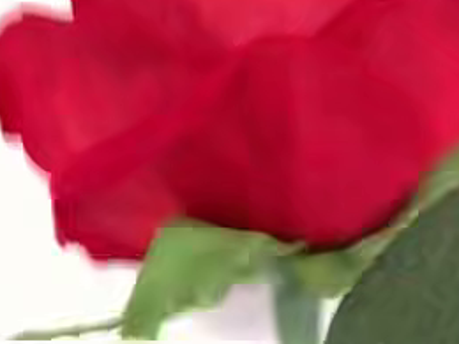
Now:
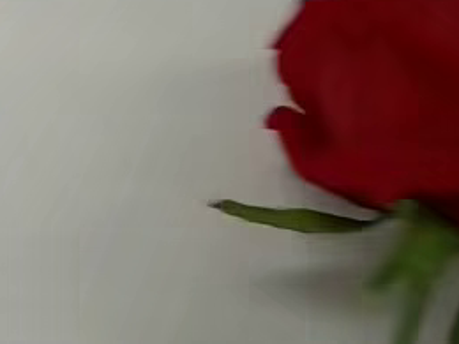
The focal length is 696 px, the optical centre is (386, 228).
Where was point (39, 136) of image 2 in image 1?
out of view
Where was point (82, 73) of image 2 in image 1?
out of view
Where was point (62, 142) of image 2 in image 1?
out of view
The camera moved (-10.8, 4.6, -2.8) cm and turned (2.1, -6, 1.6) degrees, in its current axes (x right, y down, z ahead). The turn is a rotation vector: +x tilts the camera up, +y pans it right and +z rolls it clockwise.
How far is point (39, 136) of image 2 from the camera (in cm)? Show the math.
Same point in image 1: out of view, so can't triangulate
Depth: about 16.1 cm
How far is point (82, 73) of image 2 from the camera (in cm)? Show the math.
Same point in image 1: out of view, so can't triangulate
Depth: about 16.5 cm
